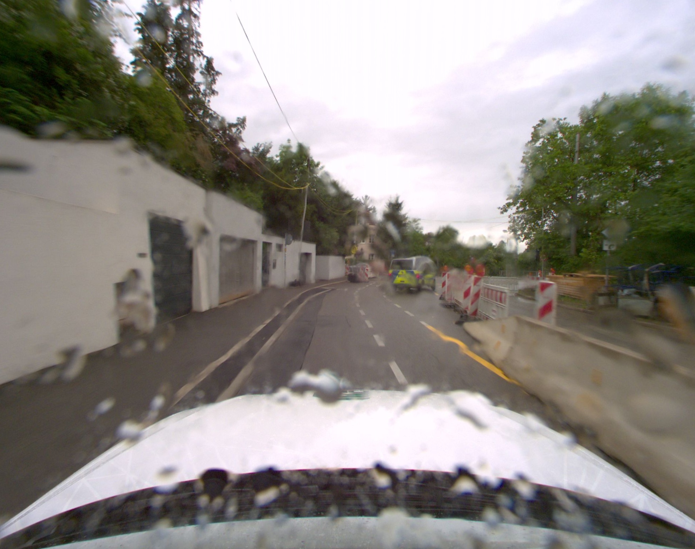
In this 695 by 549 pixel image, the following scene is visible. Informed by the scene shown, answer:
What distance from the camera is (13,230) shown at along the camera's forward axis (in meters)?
3.83

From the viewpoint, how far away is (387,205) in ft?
179

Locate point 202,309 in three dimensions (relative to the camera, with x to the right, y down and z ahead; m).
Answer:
(-4.05, 0.97, 9.46)

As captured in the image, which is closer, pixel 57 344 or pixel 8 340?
pixel 8 340

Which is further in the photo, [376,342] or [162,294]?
[162,294]

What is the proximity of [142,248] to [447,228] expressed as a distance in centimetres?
7274

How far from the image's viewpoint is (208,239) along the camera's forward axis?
9.96 m

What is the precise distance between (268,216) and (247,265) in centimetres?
763

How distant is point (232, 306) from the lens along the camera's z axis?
1103cm

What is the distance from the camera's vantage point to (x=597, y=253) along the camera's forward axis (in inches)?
870

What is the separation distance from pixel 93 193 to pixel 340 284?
62.6 ft

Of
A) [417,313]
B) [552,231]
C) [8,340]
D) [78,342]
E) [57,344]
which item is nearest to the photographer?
[8,340]

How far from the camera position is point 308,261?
78.6 feet

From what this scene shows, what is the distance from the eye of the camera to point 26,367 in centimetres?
392

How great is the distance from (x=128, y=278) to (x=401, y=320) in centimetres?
652

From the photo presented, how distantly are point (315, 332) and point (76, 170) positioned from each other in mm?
5381

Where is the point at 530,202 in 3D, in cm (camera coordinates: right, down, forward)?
(1420, -555, 2695)

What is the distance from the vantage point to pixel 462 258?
58817mm

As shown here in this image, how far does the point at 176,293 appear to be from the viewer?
831 centimetres

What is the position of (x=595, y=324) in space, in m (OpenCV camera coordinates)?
(6.78, 1.36, 9.69)

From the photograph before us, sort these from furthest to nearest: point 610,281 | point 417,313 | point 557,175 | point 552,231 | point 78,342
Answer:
1. point 552,231
2. point 557,175
3. point 610,281
4. point 417,313
5. point 78,342

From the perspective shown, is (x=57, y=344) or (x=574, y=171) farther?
(x=574, y=171)

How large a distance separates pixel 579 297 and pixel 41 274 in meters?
18.9
